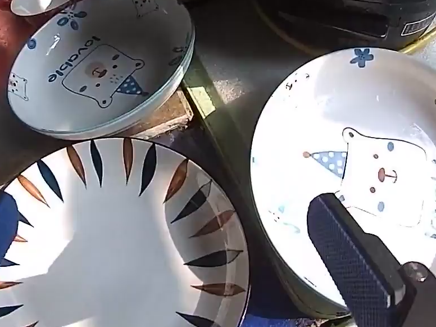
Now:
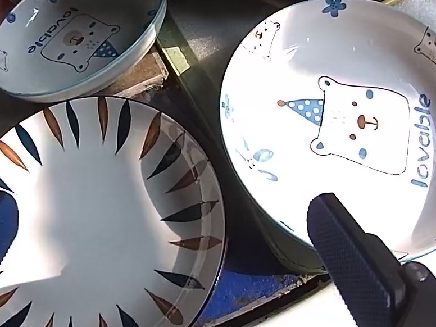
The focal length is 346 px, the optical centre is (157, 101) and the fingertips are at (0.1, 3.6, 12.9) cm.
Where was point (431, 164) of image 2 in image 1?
out of view
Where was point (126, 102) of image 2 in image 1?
[152, 146]
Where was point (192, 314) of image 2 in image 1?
out of view
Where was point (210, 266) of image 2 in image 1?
[234, 312]
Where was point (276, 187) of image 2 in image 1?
[299, 240]
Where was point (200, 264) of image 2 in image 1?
[223, 310]
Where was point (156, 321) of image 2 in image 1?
out of view
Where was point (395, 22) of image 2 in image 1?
[419, 74]
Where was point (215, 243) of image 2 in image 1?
[239, 291]
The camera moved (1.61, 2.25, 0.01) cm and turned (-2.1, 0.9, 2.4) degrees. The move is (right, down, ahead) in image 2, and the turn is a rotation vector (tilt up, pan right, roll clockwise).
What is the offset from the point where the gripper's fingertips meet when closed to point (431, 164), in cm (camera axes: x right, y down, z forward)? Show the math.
Same point in image 1: out of view, so can't triangulate
Estimated depth ≈ 16.6 cm
Right of the camera ≈ 17.5 cm
Down from the camera ≈ 4.1 cm
From the fingertips = (right, down, depth) - fingertips = (17.5, 4.1, 16.6) - (0.1, 3.6, 12.9) = (17.4, 0.5, 3.7) cm
Would closing now pinch that exact spot? no
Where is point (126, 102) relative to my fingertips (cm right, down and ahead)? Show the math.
Same point in image 1: (152, 146)
Lens distortion: small
With the camera's turn undone = (152, 146) rotated by (2.1, -0.9, -2.4) degrees = (148, 133)
Shift in y = 133 - 102 = 31 px
Pixels from centre = 133 - 101 = 32 px
Depth = (focal length · move down - pixels from centre · move ahead) / shift = (346 · 2.25 - 32 · 0.01) / 31 = (778.5 - 0.32) / 31 = 778.18 / 31 = 25.1 cm
Right of the camera = (x - centre x) · depth / focal length = (126 - 157) · 25.1 / 346 = -2.2 cm
Down from the camera = (y - centre y) · depth / focal length = (102 - 101) · 25.1 / 346 = 0.1 cm
From the fingertips = (right, down, depth) - fingertips = (-2.2, 0.1, 25.1) - (0.1, 3.6, 12.9) = (-2.3, -3.5, 12.2) cm
Would closing now pinch that exact spot? no
